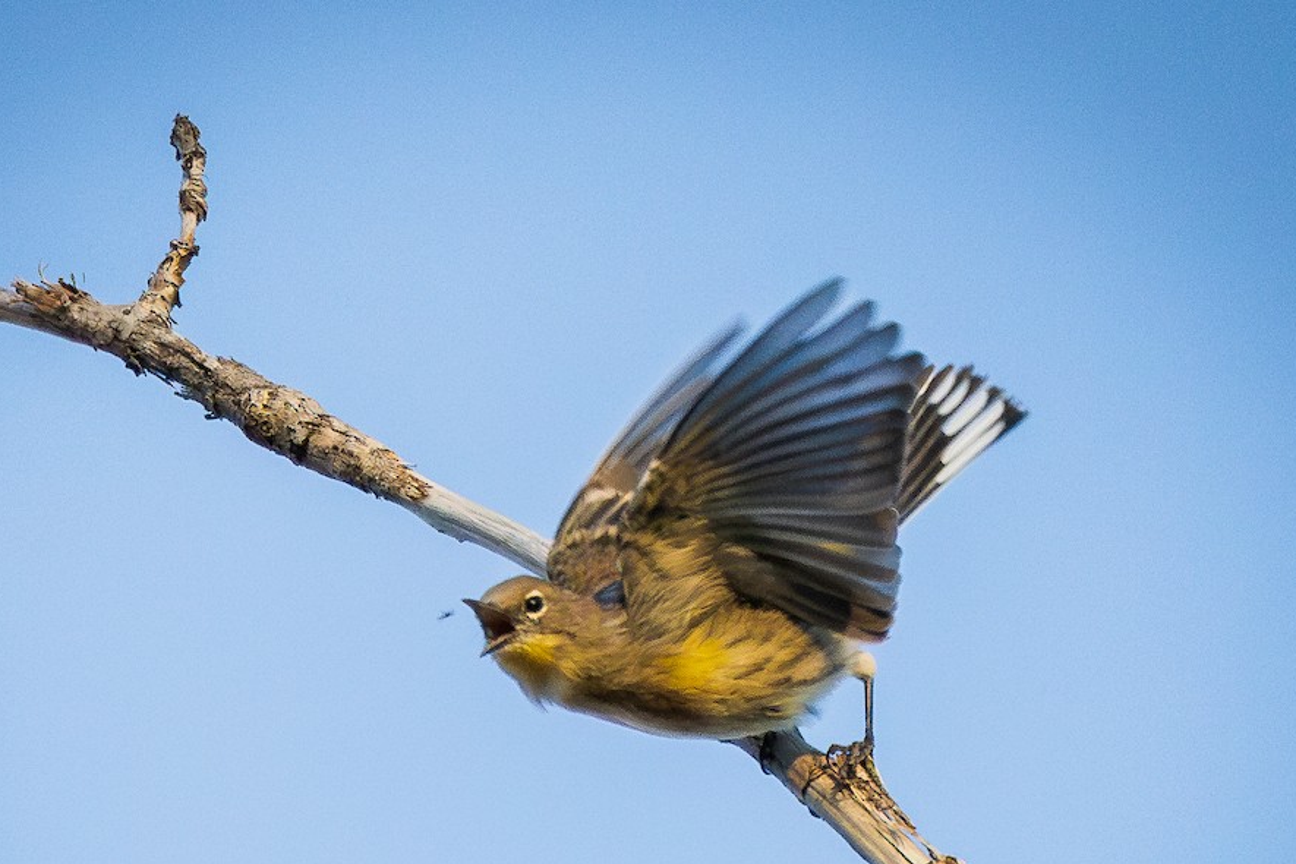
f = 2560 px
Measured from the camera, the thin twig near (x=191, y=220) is forty-five centimetres away.
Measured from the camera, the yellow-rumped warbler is forty-three centimetres away.
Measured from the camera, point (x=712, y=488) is forty-three centimetres away.
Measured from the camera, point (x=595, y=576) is forty-five centimetres away.
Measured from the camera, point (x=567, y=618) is forty-four centimetres away.
